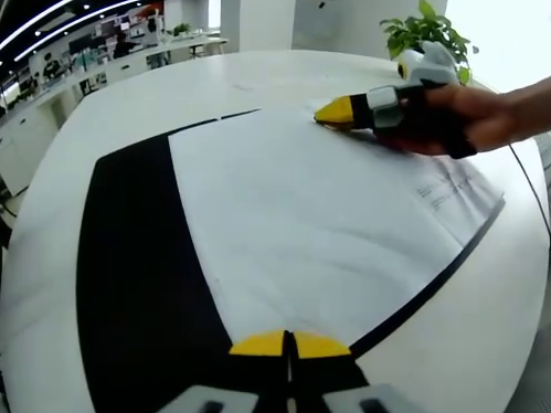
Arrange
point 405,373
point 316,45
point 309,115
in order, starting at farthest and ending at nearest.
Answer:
point 316,45 > point 309,115 > point 405,373

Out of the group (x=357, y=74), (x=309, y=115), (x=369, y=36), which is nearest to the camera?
(x=309, y=115)

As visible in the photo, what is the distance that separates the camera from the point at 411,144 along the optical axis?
0.225 metres

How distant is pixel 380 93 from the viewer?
202 millimetres

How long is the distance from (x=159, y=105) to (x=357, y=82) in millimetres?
474

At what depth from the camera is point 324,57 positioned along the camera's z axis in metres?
0.820

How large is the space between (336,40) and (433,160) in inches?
122.39

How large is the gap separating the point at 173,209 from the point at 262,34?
9.501ft

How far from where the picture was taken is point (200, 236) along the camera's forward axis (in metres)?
0.162

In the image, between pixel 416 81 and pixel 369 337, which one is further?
pixel 416 81

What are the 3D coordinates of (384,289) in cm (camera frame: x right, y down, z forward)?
(7.1, 5.3, 13.1)

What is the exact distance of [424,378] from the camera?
0.295 ft

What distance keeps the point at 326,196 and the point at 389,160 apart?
102 mm

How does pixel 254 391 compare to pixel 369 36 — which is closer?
pixel 254 391

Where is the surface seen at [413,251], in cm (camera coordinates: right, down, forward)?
(10.4, 3.2, 15.0)

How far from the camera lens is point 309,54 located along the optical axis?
855mm

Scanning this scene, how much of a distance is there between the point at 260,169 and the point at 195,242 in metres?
0.094

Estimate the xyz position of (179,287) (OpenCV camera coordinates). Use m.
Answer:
(-0.063, 0.051, 0.134)

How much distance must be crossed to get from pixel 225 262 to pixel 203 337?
52mm

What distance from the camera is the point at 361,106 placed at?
0.725 feet

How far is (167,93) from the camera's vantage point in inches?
16.86

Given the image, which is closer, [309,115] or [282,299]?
[282,299]

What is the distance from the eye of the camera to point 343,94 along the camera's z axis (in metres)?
0.420
